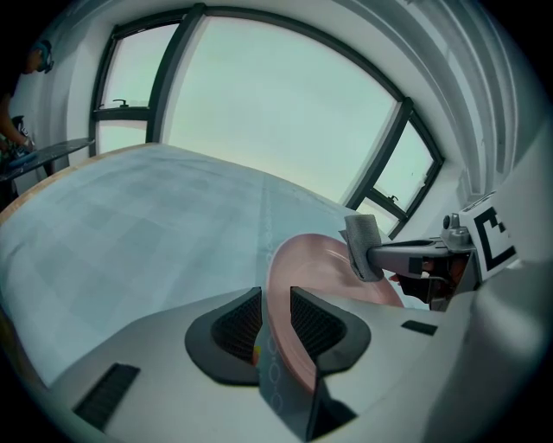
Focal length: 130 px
In terms of distance to the camera, between pixel column 310, row 170 and pixel column 304, row 211 the larger belongs to pixel column 310, row 170.
In camera coordinates, pixel column 296, row 205 has a depth of 410 mm.
The segment joining pixel column 317, row 236 and pixel column 310, row 170 has a length of 798 mm.
In this photo, of pixel column 367, row 219 and pixel column 378, row 191, the more distant one is pixel column 378, row 191.
The z-distance from the camera to pixel column 317, row 236 is 243 mm.
distance from pixel column 296, row 205 to pixel column 367, row 219 is roughly 259 mm
The distance separating pixel column 225, row 128 and pixel column 304, row 211 is roughly 780 mm.
The z-distance from the camera to pixel column 225, row 128 is 712 mm.
